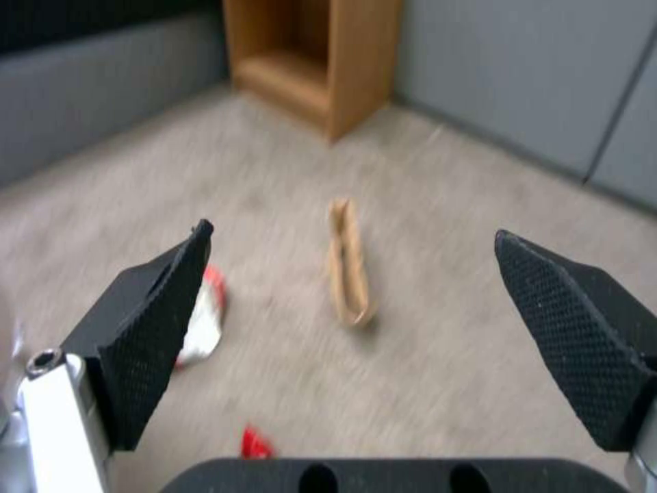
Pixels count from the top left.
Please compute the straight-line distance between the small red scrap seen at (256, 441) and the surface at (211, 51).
920 millimetres
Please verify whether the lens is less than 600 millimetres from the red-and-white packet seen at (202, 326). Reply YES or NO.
YES
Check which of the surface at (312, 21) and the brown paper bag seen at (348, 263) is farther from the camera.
the surface at (312, 21)
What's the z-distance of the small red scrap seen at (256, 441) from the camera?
408 millimetres
